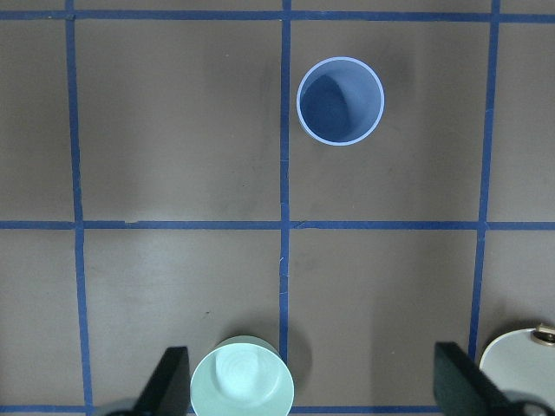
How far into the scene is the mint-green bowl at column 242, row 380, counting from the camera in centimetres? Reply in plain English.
The mint-green bowl at column 242, row 380 sits 50.6 cm from the camera.

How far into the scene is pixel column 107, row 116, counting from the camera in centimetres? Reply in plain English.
Pixel column 107, row 116 sits 46.2 cm from the camera.

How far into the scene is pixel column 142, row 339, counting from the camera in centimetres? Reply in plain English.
Pixel column 142, row 339 sits 50.2 cm from the camera.

